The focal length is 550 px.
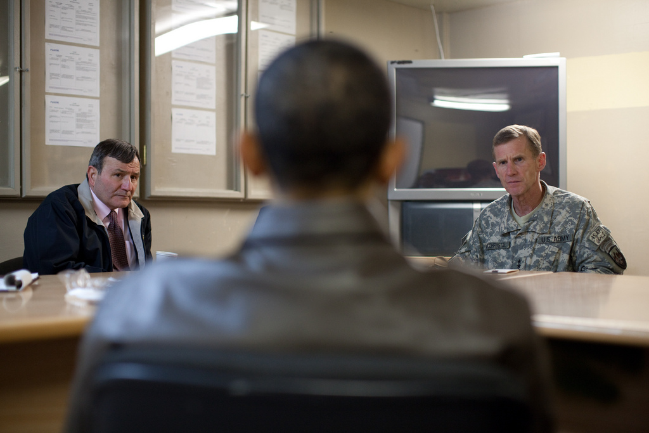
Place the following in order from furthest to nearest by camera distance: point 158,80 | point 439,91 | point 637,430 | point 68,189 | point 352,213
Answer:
1. point 439,91
2. point 158,80
3. point 68,189
4. point 637,430
5. point 352,213

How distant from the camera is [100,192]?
256 cm

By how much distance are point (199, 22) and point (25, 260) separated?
175cm

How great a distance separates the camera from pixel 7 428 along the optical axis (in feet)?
3.92

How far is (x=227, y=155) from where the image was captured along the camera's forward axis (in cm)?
349

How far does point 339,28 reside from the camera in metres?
4.07

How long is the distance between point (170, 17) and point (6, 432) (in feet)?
8.53

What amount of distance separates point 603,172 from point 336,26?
85.8 inches

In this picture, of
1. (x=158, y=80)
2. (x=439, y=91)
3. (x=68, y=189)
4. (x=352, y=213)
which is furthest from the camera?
(x=439, y=91)

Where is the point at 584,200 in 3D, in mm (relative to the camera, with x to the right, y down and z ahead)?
(1199, -73, 2531)

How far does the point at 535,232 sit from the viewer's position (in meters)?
2.51

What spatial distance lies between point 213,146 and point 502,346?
10.1 feet

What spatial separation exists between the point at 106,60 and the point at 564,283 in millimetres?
2581

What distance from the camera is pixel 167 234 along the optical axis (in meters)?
3.27

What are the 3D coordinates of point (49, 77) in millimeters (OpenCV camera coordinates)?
(-1416, -714, 2818)

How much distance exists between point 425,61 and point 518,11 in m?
1.05

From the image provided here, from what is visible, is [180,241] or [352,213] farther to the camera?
[180,241]

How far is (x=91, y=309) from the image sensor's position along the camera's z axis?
3.92 ft

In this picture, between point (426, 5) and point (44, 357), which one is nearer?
point (44, 357)

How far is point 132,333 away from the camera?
1.67 feet

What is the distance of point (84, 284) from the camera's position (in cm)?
148

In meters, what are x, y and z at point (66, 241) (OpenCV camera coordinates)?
(-1.09, 0.10, 2.33)

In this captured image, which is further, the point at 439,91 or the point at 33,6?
the point at 439,91
